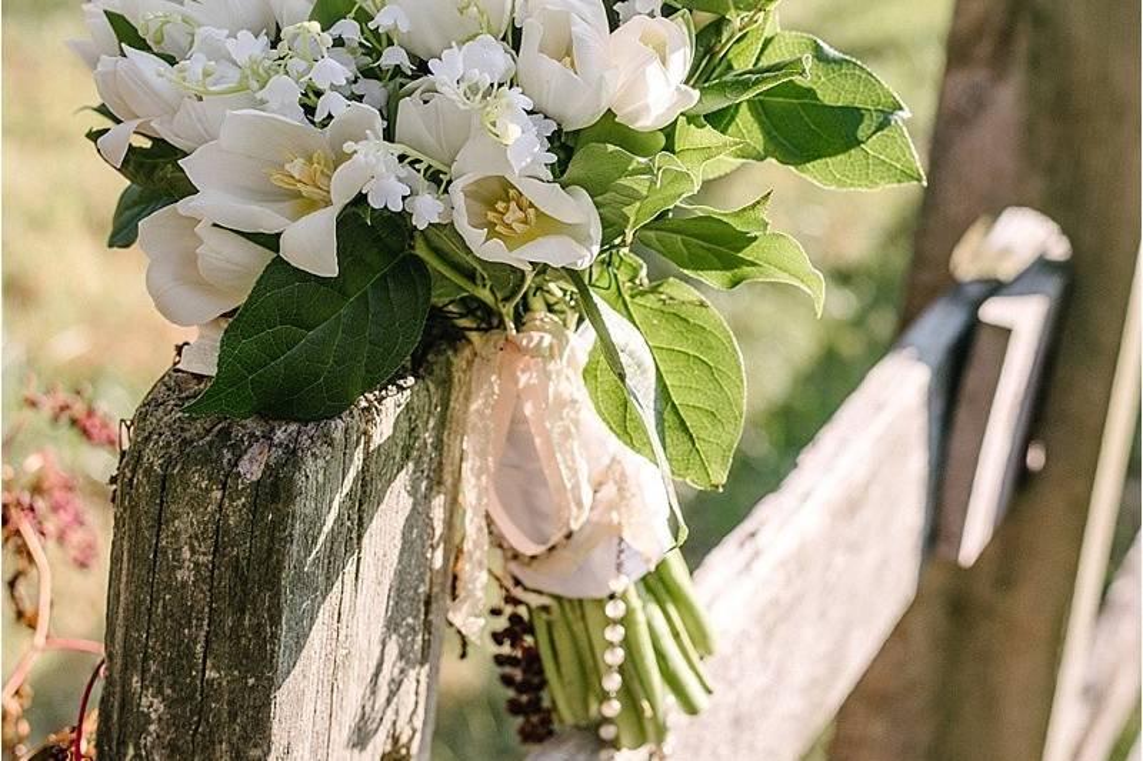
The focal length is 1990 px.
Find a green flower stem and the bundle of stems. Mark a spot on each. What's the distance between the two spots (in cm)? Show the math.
Green flower stem: pixel (629, 686), depth ≈ 84.2 cm
Bundle of stems: pixel (645, 661), depth ≈ 83.0 cm
Gap in the image plane ≈ 1.3 cm
Depth gap = 84.2 − 83.0 = 1.2 cm
Total distance = √(gap in the image plane² + depth gap²) = √(1.3² + 1.2²) = 1.8 cm
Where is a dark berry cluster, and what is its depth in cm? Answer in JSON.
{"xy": [522, 671], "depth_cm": 86.0}
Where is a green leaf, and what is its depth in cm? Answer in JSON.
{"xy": [325, 329], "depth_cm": 65.5}
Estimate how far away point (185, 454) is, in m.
0.652
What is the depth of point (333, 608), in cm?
67.4
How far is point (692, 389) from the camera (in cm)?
71.3
